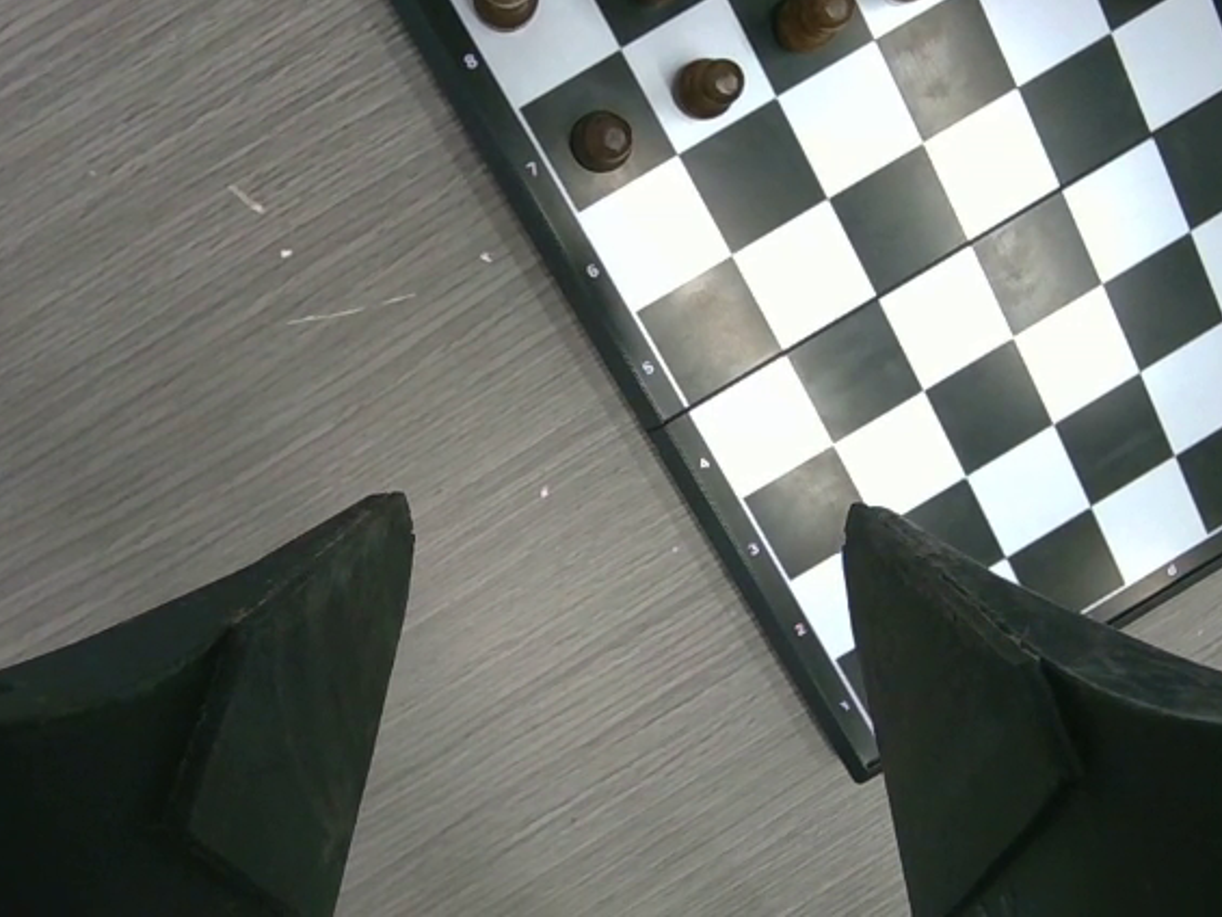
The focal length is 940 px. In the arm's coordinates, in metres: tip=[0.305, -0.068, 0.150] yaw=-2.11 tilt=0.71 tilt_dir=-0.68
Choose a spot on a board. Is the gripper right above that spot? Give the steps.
Board: at (1082, 267)
Spot straight below the gripper: (574, 386)
Offset right in the image ≈ 0.151 m
Offset up in the image ≈ 0.036 m
Image right, in the arm's axes = (cos(yaw), sin(yaw)) = (cos(-2.11), sin(-2.11)) = (-0.513, -0.858)
Image up, in the arm's axes = (-sin(yaw), cos(yaw)) = (0.858, -0.513)
Move = offset right × image right + offset up × image up = 0.151 × (-0.513, -0.858) + 0.036 × (0.858, -0.513) = (-0.047, -0.148) m
Target = tip + move = (0.305, -0.068) + (-0.047, -0.148) = (0.258, -0.216) m
Length of the move = √((-0.047)² + (-0.148)²) = 0.155 m
Lined up (within 0.02 m)? 0.155 ≥ 0.02, so no
